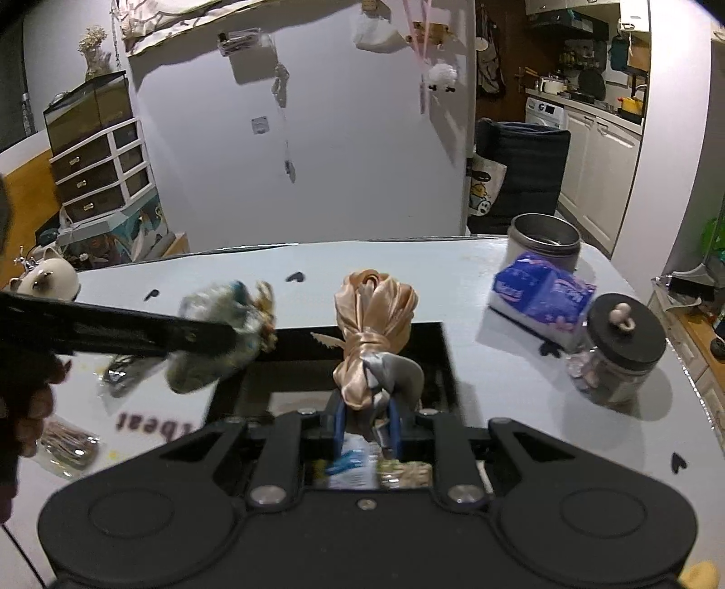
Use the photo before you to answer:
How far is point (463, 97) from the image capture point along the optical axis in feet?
2.846

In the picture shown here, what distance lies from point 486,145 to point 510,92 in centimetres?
217.6

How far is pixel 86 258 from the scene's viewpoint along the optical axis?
851mm

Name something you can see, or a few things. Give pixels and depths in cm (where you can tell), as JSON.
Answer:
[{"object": "peach satin pouch", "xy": [374, 326], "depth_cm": 15.5}, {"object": "white table", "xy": [499, 385], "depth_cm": 32.6}, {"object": "ceramic cat", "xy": [45, 279]}, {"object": "black-lidded glass jar", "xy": [621, 354]}, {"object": "small packet", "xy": [68, 446]}, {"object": "blue tissue pack", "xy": [542, 295], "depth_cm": 35.1}]

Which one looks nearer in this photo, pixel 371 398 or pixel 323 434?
pixel 323 434

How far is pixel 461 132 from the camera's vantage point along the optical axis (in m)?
0.952

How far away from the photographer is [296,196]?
3.655 feet

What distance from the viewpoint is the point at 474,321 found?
1.304ft

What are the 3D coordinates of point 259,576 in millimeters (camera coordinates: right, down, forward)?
(-16, 37, 35)

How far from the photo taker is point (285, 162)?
1.033 m

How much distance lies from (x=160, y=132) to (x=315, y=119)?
58.7 centimetres

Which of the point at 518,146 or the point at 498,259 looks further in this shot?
the point at 518,146

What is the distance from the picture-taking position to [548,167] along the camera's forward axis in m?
1.051

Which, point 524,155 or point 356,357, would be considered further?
point 524,155

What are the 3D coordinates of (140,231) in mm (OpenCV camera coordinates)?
(-827, -301, 980)

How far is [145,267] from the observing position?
0.556 meters

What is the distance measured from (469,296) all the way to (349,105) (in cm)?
80.8

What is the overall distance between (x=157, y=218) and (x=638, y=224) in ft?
7.397
